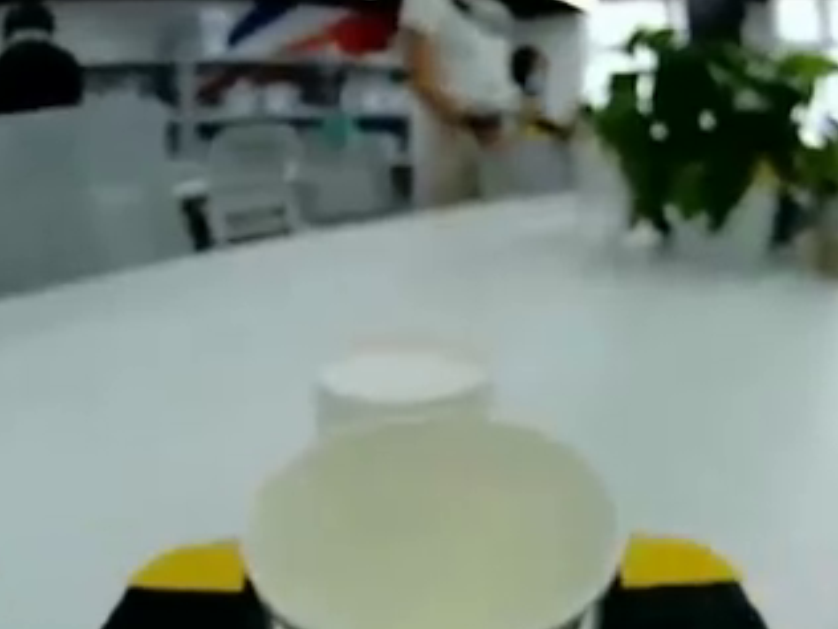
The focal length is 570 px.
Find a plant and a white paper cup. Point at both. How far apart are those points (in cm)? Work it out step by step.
Plant: at (717, 123), depth ≈ 52.4 cm
White paper cup: at (388, 378), depth ≈ 16.5 cm
Offset in the image plane ≈ 39.6 cm
Depth offset = 52.4 - 16.5 = 35.9 cm
Straight-line distance = sqrt(offset in the image plane^2 + depth offset^2) = sqrt(39.6^2 + 35.9^2) = 53.5 cm
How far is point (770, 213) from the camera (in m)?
0.602
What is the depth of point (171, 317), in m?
0.510
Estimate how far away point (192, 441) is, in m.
0.286
